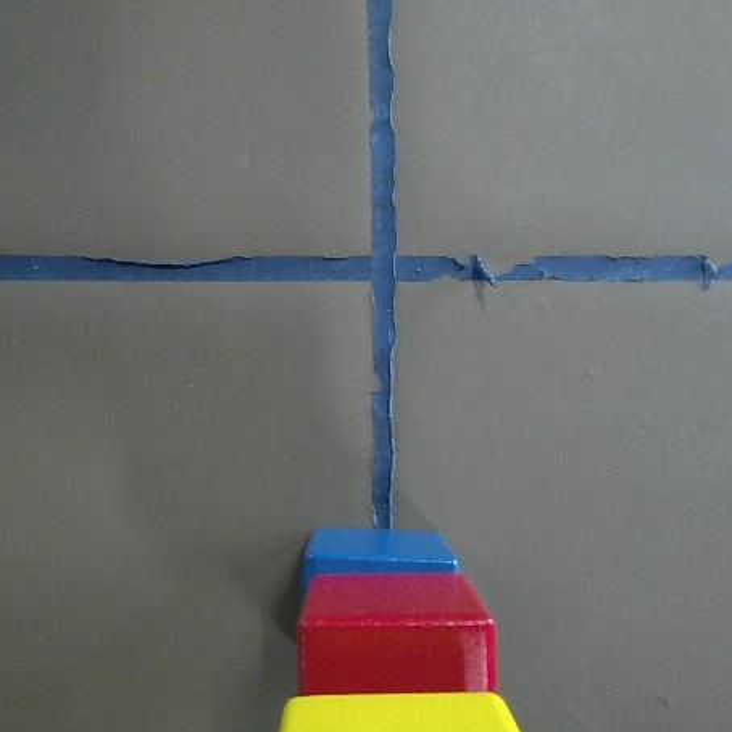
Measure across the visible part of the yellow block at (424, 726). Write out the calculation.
True span ~ 4.9 cm
Edges: (281, 726), (518, 726)
Span in pixels = 518 - 281 = 237 px
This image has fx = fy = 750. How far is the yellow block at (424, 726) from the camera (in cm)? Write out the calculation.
Depth = focal length * true span / span in pixels = 750 * 4.9 / 237 = 15.5 cm
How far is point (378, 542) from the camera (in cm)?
26.2
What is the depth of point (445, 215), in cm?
29.1
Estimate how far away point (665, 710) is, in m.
0.285
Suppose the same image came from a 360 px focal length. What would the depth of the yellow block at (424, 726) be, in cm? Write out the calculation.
Depth = focal length * true span / span in pixels = 360 * 4.9 / 237 = 7.4 cm
